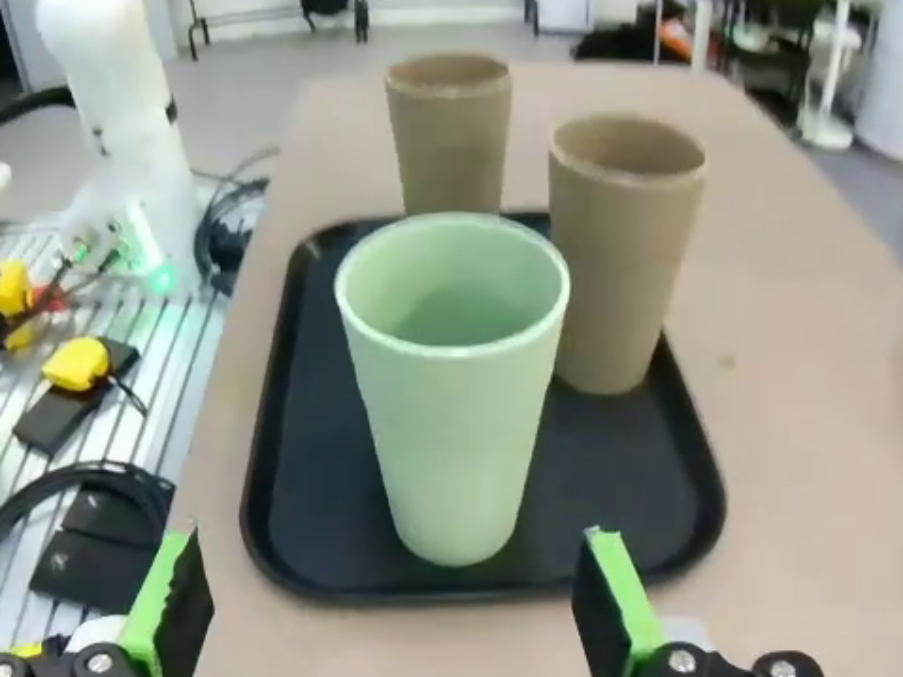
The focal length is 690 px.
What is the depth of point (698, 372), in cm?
42.1
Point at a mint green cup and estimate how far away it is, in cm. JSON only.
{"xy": [453, 379], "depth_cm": 22.9}
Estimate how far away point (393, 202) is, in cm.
60.5
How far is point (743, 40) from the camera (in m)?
2.300
